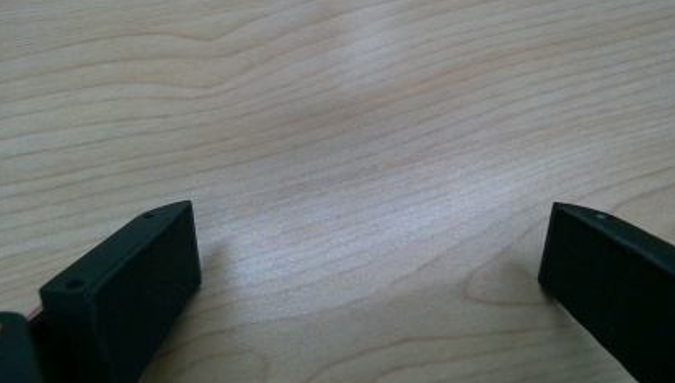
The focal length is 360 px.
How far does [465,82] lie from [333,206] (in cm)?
6.9

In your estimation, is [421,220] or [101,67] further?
[101,67]

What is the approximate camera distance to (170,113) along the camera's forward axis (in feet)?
0.400

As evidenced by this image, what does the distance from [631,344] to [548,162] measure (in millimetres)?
62

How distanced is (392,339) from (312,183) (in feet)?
0.164

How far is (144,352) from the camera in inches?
2.62

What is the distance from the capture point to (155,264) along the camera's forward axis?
6.9 cm

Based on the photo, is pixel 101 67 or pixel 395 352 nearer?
pixel 395 352

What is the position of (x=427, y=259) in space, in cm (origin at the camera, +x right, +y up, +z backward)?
(2.5, -1.9, -9.9)

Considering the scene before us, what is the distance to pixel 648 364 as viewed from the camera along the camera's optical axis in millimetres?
63

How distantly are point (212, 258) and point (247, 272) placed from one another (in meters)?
0.011

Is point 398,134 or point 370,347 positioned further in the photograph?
point 398,134

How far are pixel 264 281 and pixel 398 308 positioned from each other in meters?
0.037

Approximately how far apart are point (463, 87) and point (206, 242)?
10.1 cm

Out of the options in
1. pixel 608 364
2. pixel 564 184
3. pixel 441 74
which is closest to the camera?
pixel 608 364

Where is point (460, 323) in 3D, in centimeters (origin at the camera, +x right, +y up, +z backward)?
(3.2, -3.4, -9.1)

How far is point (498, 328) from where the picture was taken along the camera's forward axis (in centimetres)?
9.0

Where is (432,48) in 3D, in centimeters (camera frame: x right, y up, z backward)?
(3.7, 5.5, -13.6)

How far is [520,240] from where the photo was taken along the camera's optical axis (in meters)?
0.101

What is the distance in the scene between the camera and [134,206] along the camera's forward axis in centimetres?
10.6

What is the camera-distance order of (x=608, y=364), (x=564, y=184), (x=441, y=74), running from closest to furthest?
(x=608, y=364)
(x=564, y=184)
(x=441, y=74)

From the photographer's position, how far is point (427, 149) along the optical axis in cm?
11.5

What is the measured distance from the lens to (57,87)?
0.418 feet
